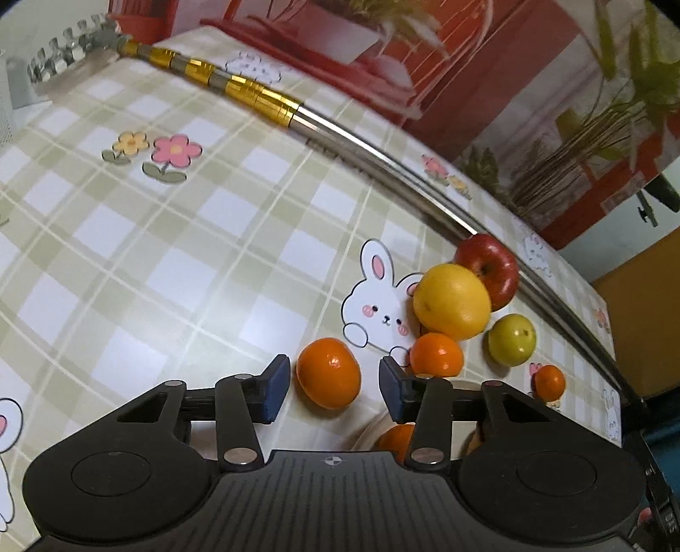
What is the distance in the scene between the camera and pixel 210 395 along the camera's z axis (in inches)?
3.72

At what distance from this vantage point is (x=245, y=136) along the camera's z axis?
0.813 ft

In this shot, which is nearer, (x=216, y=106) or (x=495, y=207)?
(x=216, y=106)

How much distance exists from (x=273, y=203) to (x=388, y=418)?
0.554 feet

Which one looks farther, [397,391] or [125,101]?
[125,101]

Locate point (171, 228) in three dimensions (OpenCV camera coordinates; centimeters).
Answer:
(-10.5, -3.8, 18.5)

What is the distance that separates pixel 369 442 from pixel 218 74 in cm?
33.4

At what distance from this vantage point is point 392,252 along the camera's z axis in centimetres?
26.0

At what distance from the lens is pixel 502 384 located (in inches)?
3.56

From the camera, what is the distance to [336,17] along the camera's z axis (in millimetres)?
388

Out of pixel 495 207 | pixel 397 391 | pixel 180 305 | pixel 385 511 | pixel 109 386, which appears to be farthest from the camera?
pixel 495 207

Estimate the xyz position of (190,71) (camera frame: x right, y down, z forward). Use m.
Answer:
(-0.145, -0.220, 0.243)

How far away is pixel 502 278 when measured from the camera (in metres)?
0.233

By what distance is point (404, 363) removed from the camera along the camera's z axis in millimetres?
218

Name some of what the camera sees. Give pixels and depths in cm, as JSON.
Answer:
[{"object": "small orange", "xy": [549, 382], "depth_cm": 25.2}, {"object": "loose orange", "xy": [328, 373], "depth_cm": 15.8}, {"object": "long metal pole", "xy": [383, 159], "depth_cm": 27.5}, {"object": "tan bowl", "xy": [371, 431], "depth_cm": 15.8}, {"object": "yellow lemon", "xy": [451, 300], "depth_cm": 20.4}, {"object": "red apple", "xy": [489, 266], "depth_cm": 23.7}]

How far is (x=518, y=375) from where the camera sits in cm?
27.0

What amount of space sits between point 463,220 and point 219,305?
0.239m

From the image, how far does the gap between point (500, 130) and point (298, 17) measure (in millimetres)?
428
